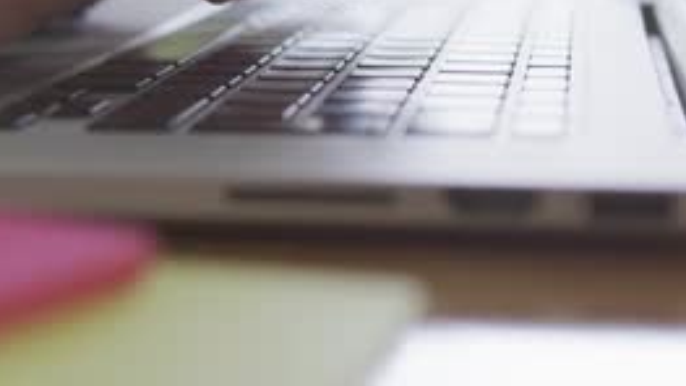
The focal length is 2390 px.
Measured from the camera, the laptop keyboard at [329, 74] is 449 mm away.
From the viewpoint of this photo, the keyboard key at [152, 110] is 409 mm away.
